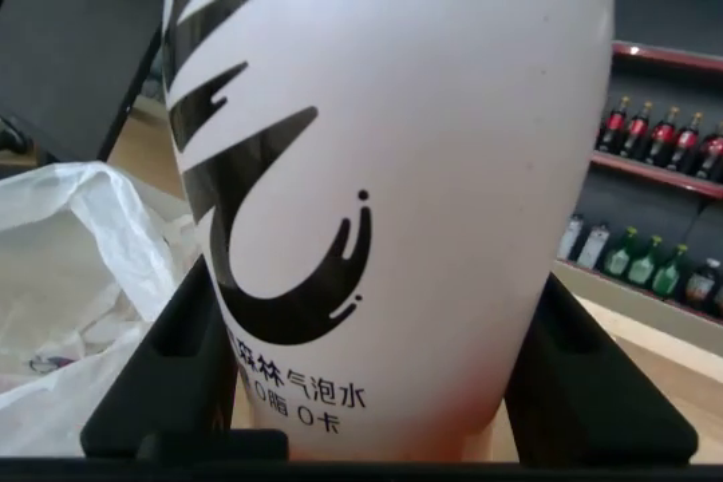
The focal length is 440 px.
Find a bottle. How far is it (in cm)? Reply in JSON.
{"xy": [399, 201], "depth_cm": 5.8}
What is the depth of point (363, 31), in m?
0.051
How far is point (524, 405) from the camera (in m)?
0.086
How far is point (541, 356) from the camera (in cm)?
8.0
